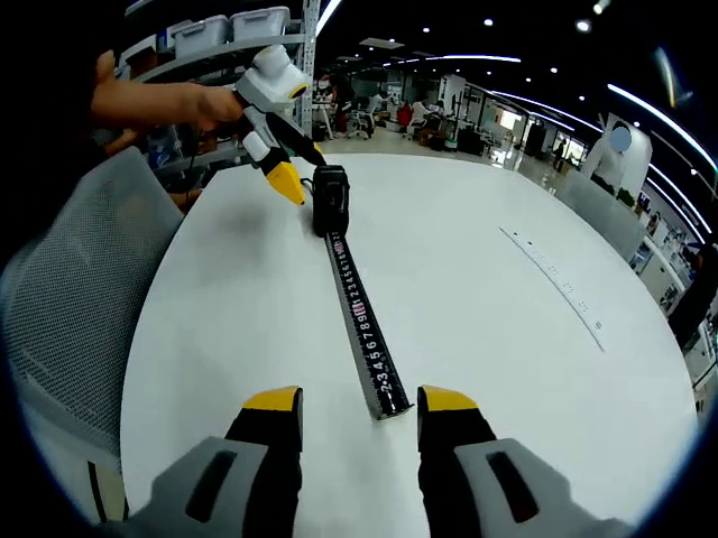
Query: For a two-finger grasp, how wide is the case at column 330, row 201?
A: 5 cm
B: 3 cm
Result: A
Query: From the camera, how far is the blade at column 356, row 306?
A: 42 cm
B: 22 cm
Result: B
Query: The case at column 330, row 201 — depth?
A: 29 cm
B: 15 cm
Result: A
